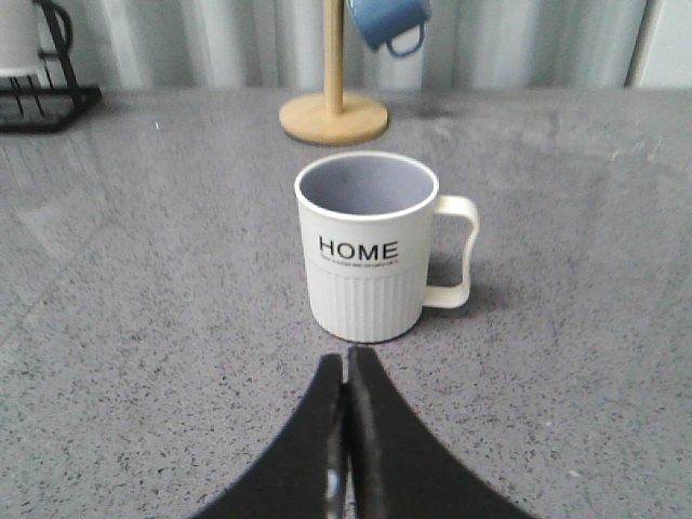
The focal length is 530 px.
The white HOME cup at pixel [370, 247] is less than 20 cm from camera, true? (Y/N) N
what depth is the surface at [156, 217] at roughly 44.5 cm
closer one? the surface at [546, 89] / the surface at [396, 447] the surface at [396, 447]
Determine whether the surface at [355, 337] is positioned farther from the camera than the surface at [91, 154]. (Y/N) N
